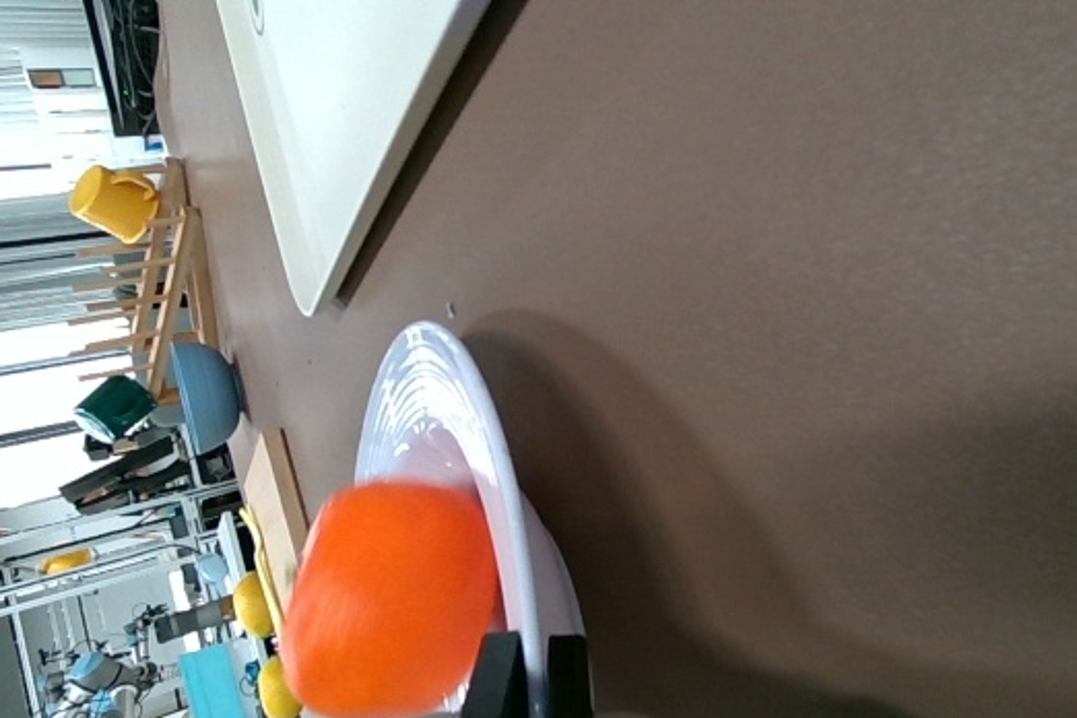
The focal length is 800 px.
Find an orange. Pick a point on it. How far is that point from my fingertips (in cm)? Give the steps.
Where the fingertips would meet: pixel (538, 675), depth ≈ 16.4 cm
Orange: pixel (395, 593), depth ≈ 19.5 cm
Forward = object depth − fingertip depth = 19.5 − 16.4 = 3.1 cm
Right of the fingertips ≈ -3.7 cm
Down from the fingertips ≈ -0.9 cm
Straight-line distance = √(forward² + right² + down²) = √(3.1² + (-3.7)² + (-0.9)²) = 4.9 cm
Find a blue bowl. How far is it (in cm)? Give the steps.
Pixel: (207, 380)
Edges: (197, 343), (222, 443)
Apparent span = √((222 − 197)² + (443 − 343)²) = 103 px
Real span ≈ 11.7 cm
Depth = focal length × real span ÷ apparent span = 800 × 11.7 ÷ 103 = 90.9 cm
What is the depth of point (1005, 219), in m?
0.097
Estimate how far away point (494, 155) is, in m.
0.217
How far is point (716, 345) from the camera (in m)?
0.151
